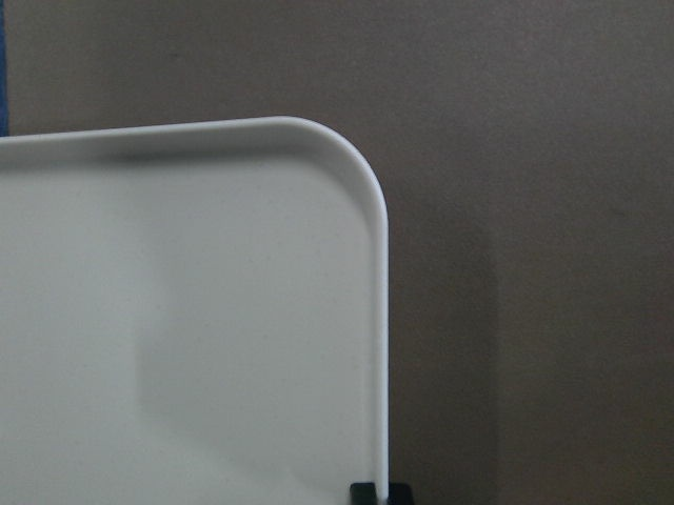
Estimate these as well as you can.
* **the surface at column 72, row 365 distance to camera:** 7.3 in
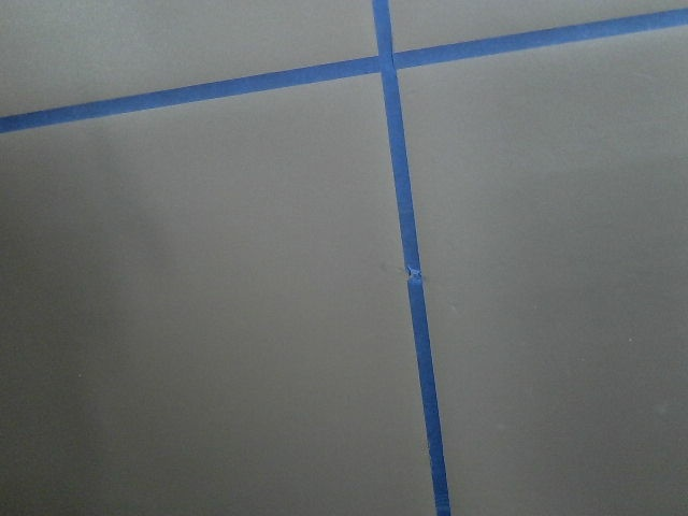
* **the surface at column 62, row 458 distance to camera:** 14.1 in
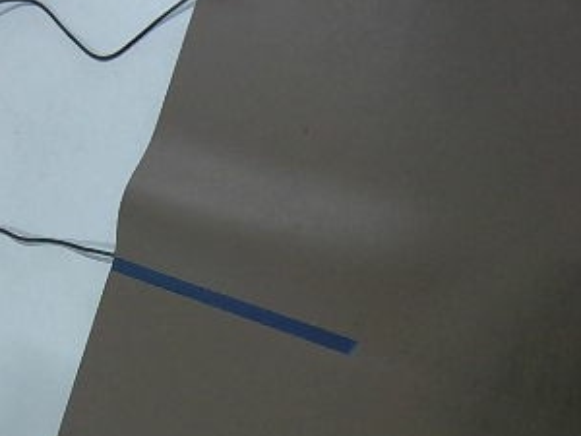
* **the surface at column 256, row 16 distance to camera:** 24.2 in
